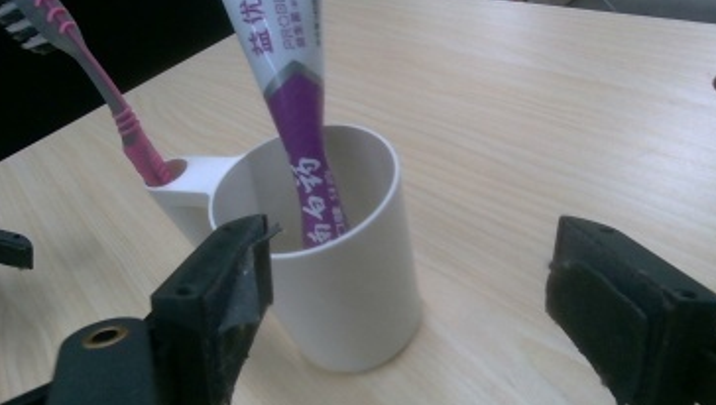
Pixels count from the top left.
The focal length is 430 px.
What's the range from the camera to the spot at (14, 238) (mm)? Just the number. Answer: 267
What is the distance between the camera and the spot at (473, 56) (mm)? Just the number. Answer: 398
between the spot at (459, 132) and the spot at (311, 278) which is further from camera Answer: spot at (459, 132)
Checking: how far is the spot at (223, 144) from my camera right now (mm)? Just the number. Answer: 386
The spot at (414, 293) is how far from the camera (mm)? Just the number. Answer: 200
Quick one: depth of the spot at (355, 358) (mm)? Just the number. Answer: 198
